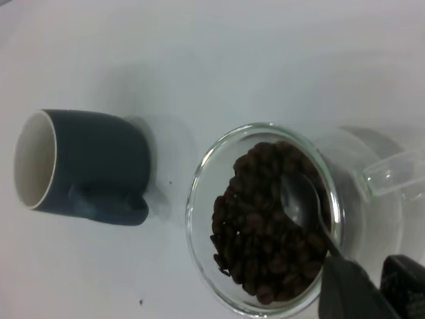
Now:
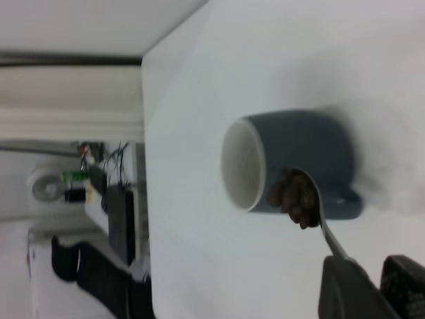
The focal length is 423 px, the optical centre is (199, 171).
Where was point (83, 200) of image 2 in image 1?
out of view
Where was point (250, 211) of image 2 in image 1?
[35, 209]
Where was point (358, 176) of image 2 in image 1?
[150, 187]
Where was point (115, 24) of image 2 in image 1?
out of view
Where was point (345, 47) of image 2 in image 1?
[156, 67]
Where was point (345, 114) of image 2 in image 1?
[147, 128]
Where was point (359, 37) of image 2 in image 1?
[169, 60]
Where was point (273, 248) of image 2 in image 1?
[64, 250]
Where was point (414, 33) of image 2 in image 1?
[210, 68]
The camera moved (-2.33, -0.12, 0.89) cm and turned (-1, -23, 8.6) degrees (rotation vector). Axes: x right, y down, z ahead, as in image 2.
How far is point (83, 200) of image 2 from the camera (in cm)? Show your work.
In image 1: out of view, so can't triangulate
Depth by eye ~ 272.8 cm
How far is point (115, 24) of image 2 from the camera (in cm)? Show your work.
In image 1: out of view, so can't triangulate
Depth by eye ~ 72.9 cm
